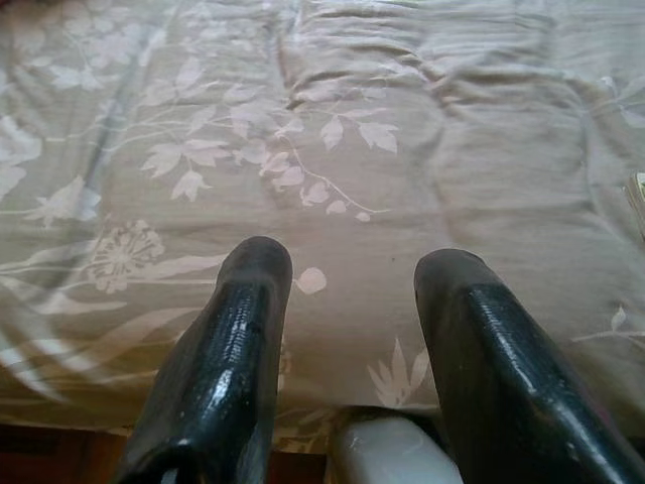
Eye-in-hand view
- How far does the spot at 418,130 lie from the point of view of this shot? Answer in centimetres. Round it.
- 36 cm.
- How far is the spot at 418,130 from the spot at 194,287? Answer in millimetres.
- 232 mm.
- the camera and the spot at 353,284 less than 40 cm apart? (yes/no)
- Yes.
